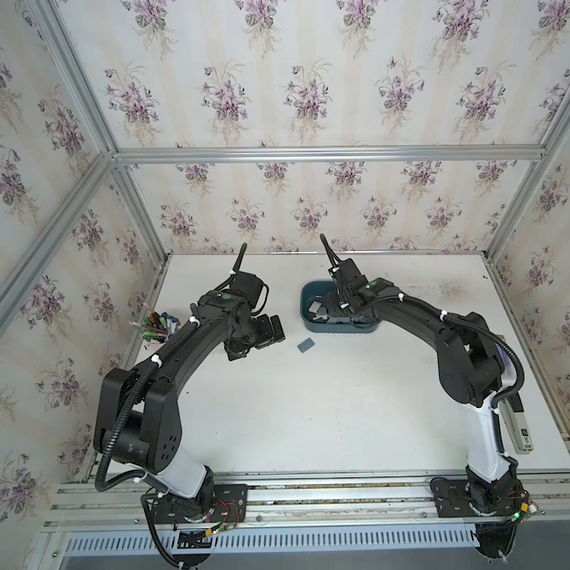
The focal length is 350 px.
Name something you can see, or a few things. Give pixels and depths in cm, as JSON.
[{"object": "aluminium mounting rail", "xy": [344, 500], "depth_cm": 75.4}, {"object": "white slotted cable duct", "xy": [84, 544], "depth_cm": 69.4}, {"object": "coloured pens in cup", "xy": [154, 328], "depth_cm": 88.7}, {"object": "teal plastic storage box", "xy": [314, 318], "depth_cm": 102.8}]
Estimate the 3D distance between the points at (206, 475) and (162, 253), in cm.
81.0
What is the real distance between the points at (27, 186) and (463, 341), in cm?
87.7
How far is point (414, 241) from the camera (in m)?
1.244
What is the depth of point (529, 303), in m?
1.080
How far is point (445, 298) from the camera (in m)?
1.105
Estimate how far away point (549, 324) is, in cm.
99.5
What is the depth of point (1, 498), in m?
0.630
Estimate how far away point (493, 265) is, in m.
1.260
